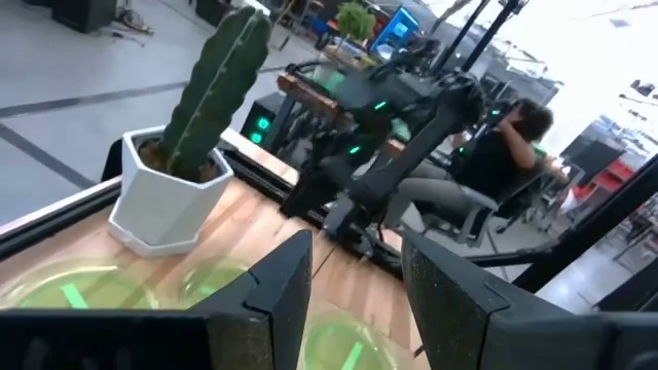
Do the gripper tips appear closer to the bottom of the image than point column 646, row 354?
No.
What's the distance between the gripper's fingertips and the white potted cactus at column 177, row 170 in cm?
~39.0 centimeters.
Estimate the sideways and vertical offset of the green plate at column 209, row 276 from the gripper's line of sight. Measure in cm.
Left: 19.3 centimeters / down: 23.6 centimeters.
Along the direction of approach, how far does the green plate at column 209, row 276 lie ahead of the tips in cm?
~32.1 centimeters.
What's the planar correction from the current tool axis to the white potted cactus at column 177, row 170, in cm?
Left: 21.3 centimeters / down: 7.1 centimeters.
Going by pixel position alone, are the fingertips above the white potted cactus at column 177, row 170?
No.
